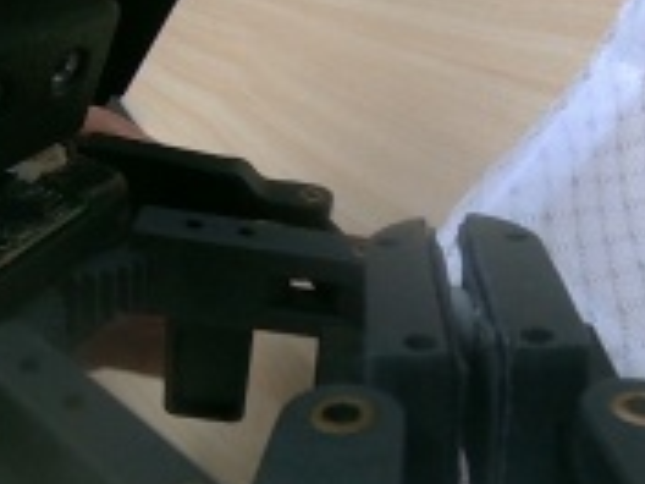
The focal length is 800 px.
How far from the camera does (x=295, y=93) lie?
11.49 inches

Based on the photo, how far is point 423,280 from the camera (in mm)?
91

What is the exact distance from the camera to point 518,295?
8.3cm

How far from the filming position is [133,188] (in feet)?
0.58

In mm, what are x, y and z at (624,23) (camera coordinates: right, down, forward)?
(68, -49, 174)

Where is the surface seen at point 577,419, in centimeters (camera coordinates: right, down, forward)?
(2.2, 1.5, 6.8)

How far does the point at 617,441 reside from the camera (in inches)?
2.45

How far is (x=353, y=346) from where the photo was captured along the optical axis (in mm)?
157

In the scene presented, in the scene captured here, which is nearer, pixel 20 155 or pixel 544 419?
pixel 544 419

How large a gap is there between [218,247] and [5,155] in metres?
0.04

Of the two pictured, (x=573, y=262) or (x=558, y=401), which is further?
(x=573, y=262)

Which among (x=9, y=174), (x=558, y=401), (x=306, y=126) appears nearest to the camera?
(x=558, y=401)

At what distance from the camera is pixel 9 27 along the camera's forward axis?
0.391 feet

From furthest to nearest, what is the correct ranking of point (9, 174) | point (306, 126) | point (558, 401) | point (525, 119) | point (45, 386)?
point (306, 126) → point (525, 119) → point (9, 174) → point (45, 386) → point (558, 401)

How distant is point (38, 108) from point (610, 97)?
0.12m

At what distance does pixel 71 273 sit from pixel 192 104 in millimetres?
217

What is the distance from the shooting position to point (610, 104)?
0.18 metres

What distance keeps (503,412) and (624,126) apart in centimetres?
11.7

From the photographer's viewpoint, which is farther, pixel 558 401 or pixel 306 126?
pixel 306 126

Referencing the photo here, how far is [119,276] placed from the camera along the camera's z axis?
0.15 meters

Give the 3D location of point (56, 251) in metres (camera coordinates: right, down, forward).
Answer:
(-0.045, 0.002, 0.139)

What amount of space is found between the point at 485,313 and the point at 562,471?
1.8 centimetres

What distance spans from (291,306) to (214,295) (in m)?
0.01
